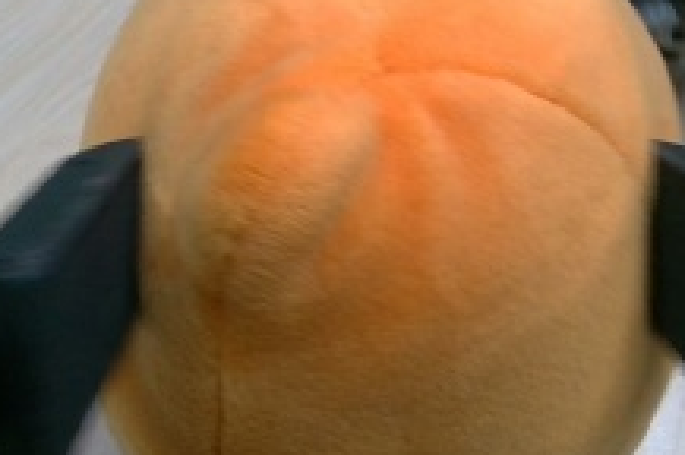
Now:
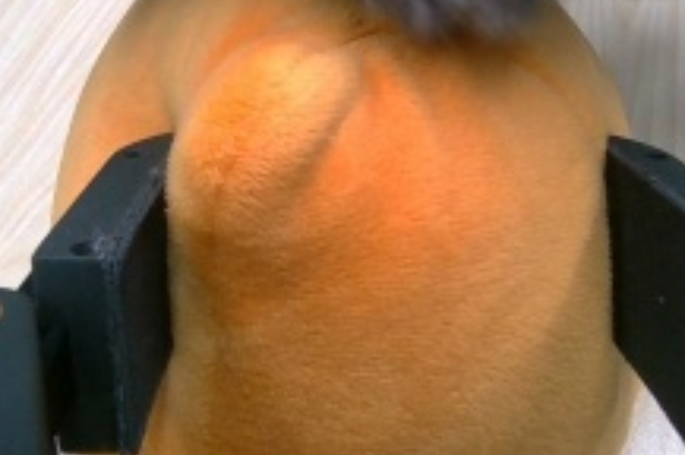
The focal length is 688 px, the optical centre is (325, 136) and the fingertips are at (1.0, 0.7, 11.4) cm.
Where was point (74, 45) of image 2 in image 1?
out of view
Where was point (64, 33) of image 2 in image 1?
out of view
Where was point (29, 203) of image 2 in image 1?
[69, 91]
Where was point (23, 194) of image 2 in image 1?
[63, 80]
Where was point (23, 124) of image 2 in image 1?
[67, 12]
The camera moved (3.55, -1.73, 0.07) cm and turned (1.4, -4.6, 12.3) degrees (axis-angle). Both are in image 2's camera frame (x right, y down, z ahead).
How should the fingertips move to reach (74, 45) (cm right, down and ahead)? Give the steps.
Match in image 1: out of view, so can't triangulate
Depth: about 31.4 cm
Right of the camera = (x - centre x) * depth / focal length = (74 - 325) * 31.4 / 688 = -11.5 cm
Down from the camera = (y - centre y) * depth / focal length = (45 - 136) * 31.4 / 688 = -4.2 cm
Offset = (right, down, depth) - fingertips = (-11.5, -4.2, 31.4) - (1.0, 0.7, 11.4) = (-12.5, -4.9, 20.0) cm
Would the fingertips close on that exact spot? no
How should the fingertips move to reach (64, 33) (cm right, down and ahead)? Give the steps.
Match in image 1: out of view, so can't triangulate
Depth: about 32.5 cm
Right of the camera = (x - centre x) * depth / focal length = (64 - 325) * 32.5 / 688 = -12.3 cm
Down from the camera = (y - centre y) * depth / focal length = (33 - 136) * 32.5 / 688 = -4.9 cm
Offset = (right, down, depth) - fingertips = (-12.3, -4.9, 32.5) - (1.0, 0.7, 11.4) = (-13.3, -5.6, 21.1) cm
Would the fingertips close on that exact spot? no
